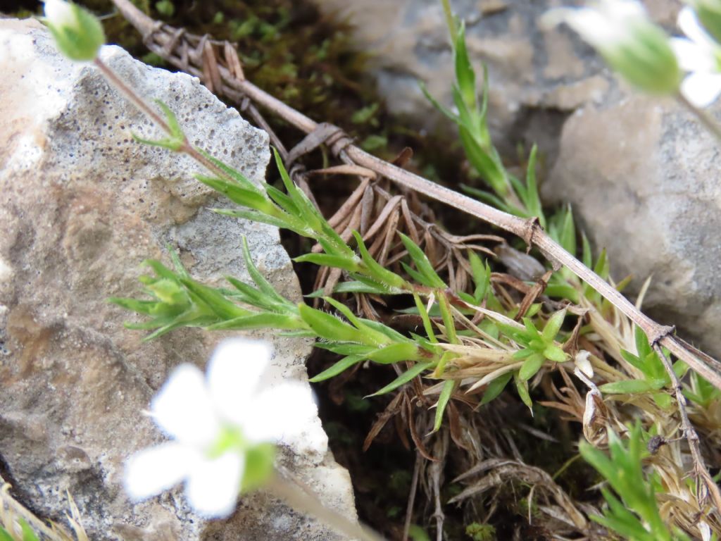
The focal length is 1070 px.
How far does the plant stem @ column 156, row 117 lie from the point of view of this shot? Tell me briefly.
It's about 3.7 inches away.
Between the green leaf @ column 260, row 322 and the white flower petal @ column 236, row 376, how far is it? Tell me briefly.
roughly 0.4 inches
